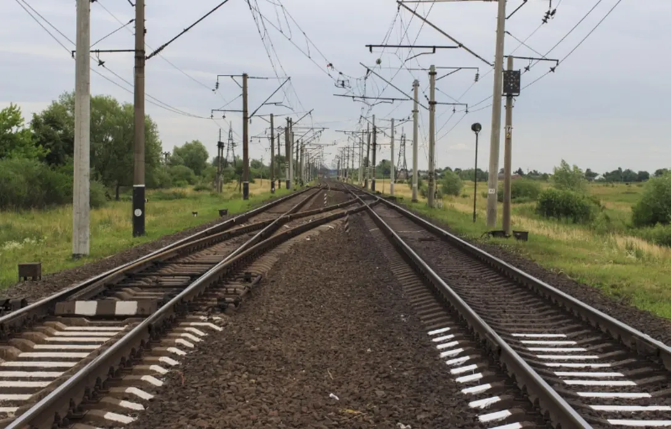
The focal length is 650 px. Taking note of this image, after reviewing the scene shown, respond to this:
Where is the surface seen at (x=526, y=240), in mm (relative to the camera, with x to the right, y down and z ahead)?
(5507, 737, 18891)

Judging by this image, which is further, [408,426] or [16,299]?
[16,299]

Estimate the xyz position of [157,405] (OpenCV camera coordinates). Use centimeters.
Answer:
(-140, 151, 515)

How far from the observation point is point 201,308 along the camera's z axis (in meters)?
8.62

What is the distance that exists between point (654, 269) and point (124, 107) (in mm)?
52325

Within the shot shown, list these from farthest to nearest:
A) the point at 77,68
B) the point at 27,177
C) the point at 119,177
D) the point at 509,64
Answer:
the point at 119,177
the point at 27,177
the point at 509,64
the point at 77,68

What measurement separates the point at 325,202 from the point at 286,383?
34475mm

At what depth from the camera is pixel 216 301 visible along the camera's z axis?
9.05 metres

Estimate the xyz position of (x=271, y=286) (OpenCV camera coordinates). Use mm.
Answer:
(-1035, 1160, 10586)

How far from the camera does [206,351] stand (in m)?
6.71

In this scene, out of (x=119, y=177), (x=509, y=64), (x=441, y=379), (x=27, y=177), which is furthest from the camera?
(x=119, y=177)

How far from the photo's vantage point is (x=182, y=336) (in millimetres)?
7117

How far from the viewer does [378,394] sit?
550 cm

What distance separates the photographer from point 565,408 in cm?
459

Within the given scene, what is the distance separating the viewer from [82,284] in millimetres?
9477

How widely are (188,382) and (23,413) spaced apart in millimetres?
1396

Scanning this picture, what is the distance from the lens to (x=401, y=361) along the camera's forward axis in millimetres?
6527

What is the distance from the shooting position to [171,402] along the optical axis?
5230mm

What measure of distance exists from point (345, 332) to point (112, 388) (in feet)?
9.95

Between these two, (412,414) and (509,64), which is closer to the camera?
(412,414)

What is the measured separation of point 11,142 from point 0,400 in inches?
1678

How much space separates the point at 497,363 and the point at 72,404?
12.3 feet

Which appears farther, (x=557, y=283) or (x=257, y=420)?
(x=557, y=283)
